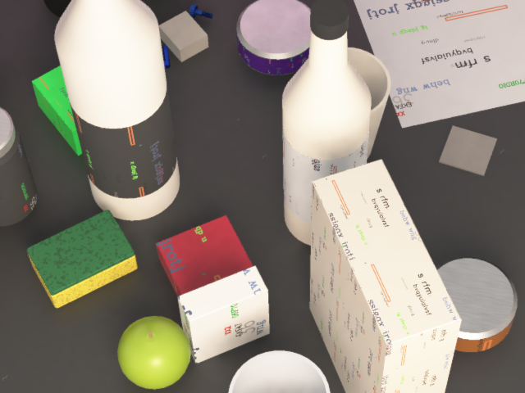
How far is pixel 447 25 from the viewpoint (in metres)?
1.39

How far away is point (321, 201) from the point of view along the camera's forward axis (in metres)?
1.02

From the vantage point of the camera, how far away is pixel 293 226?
1245 mm

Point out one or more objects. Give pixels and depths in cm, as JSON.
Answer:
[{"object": "sponge", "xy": [82, 258], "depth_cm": 121.4}, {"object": "box", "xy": [377, 287], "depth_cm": 97.8}]

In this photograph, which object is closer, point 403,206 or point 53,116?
point 403,206

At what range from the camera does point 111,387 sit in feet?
3.86

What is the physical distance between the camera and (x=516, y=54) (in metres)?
1.37

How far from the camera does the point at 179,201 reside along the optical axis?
128.3 centimetres

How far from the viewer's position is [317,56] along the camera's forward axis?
104.5cm

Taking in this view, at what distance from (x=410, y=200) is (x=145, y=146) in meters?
0.27

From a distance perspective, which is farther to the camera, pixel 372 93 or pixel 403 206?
pixel 372 93

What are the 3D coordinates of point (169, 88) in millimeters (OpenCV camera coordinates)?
(-97, -112, 1357)

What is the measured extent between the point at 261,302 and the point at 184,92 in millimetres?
301

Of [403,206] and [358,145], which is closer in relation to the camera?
[403,206]

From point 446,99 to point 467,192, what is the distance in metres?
0.12

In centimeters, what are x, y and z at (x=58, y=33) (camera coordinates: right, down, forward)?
(-17.0, -13.6, 108.9)

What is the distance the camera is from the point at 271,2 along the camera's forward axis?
1.37 metres

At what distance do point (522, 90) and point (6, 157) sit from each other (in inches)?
20.88
